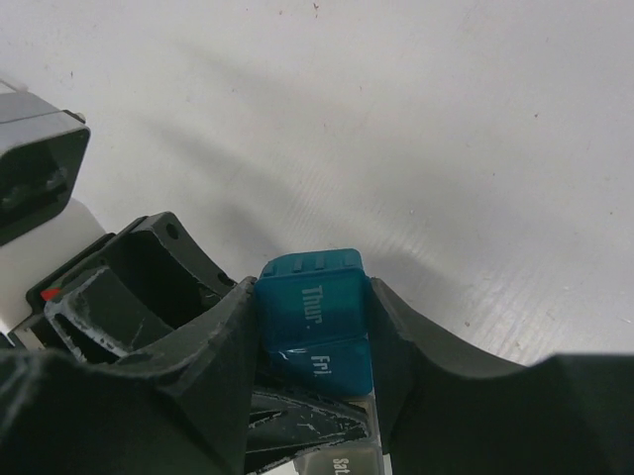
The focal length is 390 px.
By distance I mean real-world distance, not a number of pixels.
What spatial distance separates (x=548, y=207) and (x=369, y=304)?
0.495 feet

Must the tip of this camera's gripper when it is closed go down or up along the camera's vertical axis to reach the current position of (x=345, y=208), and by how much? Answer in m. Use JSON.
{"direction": "up", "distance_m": 0.039}

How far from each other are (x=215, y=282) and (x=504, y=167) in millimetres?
181

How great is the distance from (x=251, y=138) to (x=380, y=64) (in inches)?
4.16

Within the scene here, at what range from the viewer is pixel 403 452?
0.285 feet

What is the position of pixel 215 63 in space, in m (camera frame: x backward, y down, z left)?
(-0.303, -0.139, 0.081)

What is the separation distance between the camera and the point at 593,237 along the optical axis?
0.706ft

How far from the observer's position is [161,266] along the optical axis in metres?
0.165

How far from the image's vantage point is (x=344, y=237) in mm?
260

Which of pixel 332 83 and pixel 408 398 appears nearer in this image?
pixel 408 398

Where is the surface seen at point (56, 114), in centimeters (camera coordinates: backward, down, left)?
(-13.4, -4.4, 9.2)

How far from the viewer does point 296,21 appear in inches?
11.15

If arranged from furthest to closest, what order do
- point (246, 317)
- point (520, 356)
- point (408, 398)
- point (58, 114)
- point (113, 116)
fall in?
point (113, 116) → point (520, 356) → point (58, 114) → point (246, 317) → point (408, 398)

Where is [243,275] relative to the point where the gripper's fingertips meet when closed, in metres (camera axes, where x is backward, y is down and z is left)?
(-0.132, 0.008, 0.053)

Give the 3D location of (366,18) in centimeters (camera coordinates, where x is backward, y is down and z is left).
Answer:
(-26.6, -15.5, -3.3)

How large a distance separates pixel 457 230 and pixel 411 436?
7.02 inches

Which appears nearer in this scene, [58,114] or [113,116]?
[58,114]

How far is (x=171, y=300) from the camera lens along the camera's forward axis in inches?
6.66

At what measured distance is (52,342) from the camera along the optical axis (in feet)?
0.429

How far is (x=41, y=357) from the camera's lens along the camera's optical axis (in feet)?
0.114

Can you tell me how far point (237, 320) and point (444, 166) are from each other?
18.6cm

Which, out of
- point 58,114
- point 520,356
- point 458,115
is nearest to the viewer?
point 58,114

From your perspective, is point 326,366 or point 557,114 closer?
point 326,366

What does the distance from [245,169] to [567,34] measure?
8.76 inches

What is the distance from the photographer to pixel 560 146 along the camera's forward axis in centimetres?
22.4

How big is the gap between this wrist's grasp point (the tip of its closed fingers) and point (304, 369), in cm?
3.1

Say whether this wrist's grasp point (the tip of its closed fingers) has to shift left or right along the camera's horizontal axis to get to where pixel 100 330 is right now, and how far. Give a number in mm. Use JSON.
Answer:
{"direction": "left", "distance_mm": 68}
